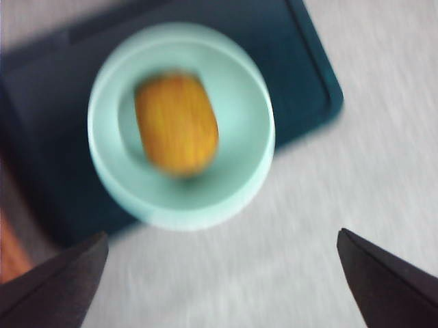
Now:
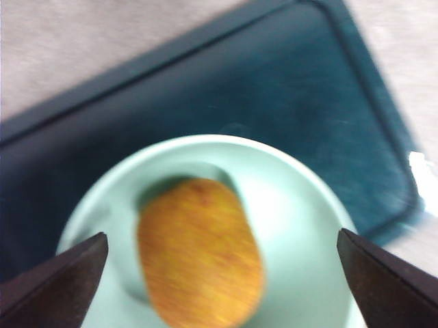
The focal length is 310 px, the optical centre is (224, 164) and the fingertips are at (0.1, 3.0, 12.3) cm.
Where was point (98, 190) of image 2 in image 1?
[106, 75]
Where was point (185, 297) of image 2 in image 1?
[167, 140]
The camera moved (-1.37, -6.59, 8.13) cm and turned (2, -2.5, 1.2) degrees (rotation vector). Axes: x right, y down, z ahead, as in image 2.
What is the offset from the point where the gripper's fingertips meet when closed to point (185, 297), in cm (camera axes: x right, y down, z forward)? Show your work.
In image 1: (167, 140)
Lens distortion: small
Without the rotation = (167, 140) rotated by (-2, 2.5, -1.2) degrees = (181, 152)
Disparity in y = 152 - 297 = -145 px
Pixels from centre = 152 - 164 = -12 px
Depth = (focal length * move down - pixels from centre * move ahead) / disparity = (310 * (-6.59) - (-12) * 8.13) / (-145) = (-2042.9 - (-97.56)) / (-145) = -1945.34 / (-145) = 13.4 cm
Right of the camera = (x - centre x) * depth / focal length = (185 - 224) * 13.4 / 310 = -1.7 cm
Down from the camera = (y - centre y) * depth / focal length = (297 - 164) * 13.4 / 310 = 5.7 cm
From the fingertips = (right, down, depth) - fingertips = (-1.7, 5.7, 13.4) - (0.1, 3.0, 12.3) = (-1.8, 2.7, 1.1) cm
If I closed now, would that point be between the fingertips? no
